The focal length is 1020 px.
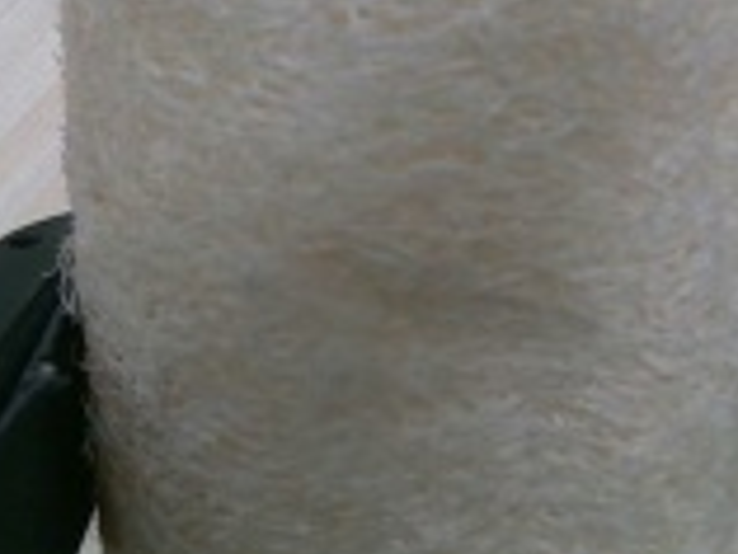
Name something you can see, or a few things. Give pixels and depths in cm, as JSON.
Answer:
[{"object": "loofah", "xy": [448, 232], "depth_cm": 6.6}]

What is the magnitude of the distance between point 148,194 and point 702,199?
0.04 meters

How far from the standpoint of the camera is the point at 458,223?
0.07m

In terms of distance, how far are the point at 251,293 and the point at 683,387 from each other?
0.03 m

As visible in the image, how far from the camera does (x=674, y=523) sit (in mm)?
73

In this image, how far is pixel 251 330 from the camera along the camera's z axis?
0.07m

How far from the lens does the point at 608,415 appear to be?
0.230 ft

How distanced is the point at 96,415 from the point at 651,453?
0.138ft

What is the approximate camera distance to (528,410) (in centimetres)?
7.0

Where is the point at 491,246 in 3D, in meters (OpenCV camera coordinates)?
(0.008, -0.002, 0.067)

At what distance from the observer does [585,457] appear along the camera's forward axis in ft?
0.23

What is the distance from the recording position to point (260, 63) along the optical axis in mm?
64

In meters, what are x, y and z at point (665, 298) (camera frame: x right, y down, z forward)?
(0.020, 0.001, 0.069)

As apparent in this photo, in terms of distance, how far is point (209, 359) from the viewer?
0.236 feet
